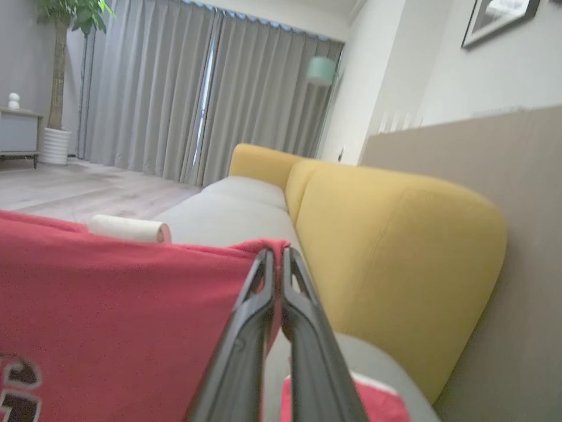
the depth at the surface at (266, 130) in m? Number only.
3.63

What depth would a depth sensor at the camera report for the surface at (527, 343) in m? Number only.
0.51

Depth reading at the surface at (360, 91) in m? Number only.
2.19

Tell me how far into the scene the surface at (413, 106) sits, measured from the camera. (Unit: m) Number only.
1.78

